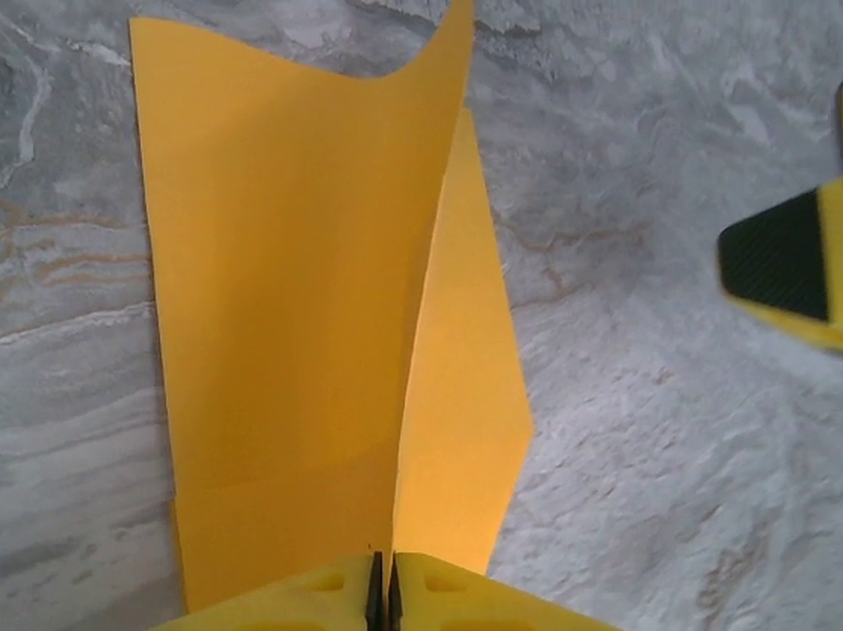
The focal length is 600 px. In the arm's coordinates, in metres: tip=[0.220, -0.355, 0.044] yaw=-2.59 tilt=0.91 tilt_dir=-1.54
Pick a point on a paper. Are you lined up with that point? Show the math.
Paper: pixel (293, 177)
Spot straight below the gripper: (306, 579)
Error right in the picture ≈ -0.008 m
Error up in the picture ≈ 0.086 m
Picture right, in the arm's axes = (cos(yaw), sin(yaw)) = (cos(-2.59), sin(-2.59)) = (-0.852, -0.524)
Picture up, in the arm's axes = (-sin(yaw), cos(yaw)) = (0.524, -0.852)
Move = error right * picture right + error up * picture up = -0.008 * (-0.852, -0.524) + 0.086 * (0.524, -0.852) = (0.052, -0.069) m
Goal = tip + move = (0.220, -0.355) + (0.052, -0.069) = (0.272, -0.424) m
Length of the move = sqrt(0.052^2 + (-0.069)^2) = 0.086 m
Lined up (within 0.02 m)? 0.086 >= 0.02, so no
